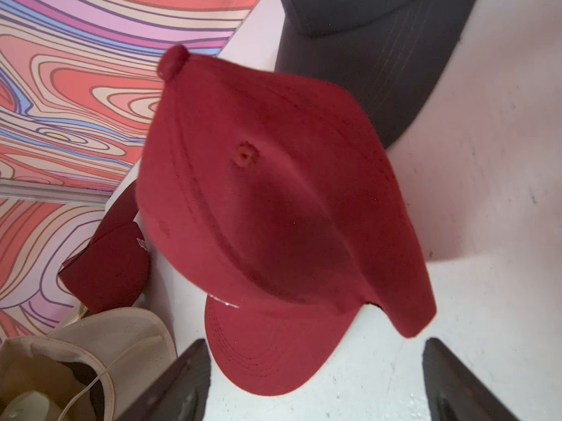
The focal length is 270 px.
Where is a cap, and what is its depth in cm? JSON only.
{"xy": [271, 201], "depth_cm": 10.0}
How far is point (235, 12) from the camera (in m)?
0.368
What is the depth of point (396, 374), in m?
0.155
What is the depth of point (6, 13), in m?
0.333
